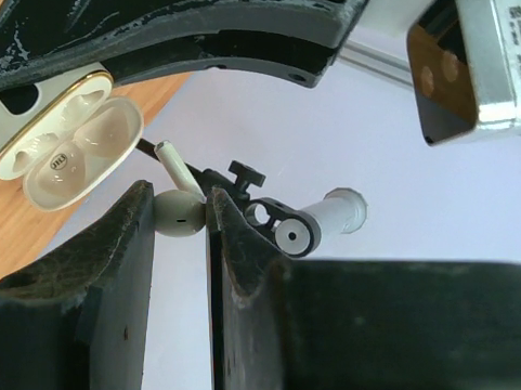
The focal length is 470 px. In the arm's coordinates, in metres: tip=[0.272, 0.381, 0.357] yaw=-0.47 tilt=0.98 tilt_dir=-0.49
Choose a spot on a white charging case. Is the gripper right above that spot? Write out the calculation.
White charging case: pixel (54, 135)
Going straight down, the gripper lands at: (179, 197)
Gap right in the image ≈ -0.005 m
Gap up in the image ≈ 0.003 m
Image right, in the arm's axes = (cos(yaw), sin(yaw)) = (cos(-0.47), sin(-0.47)) = (0.892, -0.453)
Image up, in the arm's axes = (-sin(yaw), cos(yaw)) = (0.453, 0.892)
Move = gap right × image right + gap up × image up = -0.005 × (0.892, -0.453) + 0.003 × (0.453, 0.892) = (-0.003, 0.005) m
Target = tip + move = (0.272, 0.381) + (-0.003, 0.005) = (0.269, 0.386) m
Length of the move = √((-0.003)² + 0.005²) = 0.006 m
Lined up (within 0.02 m)? 0.006 < 0.02, so yes
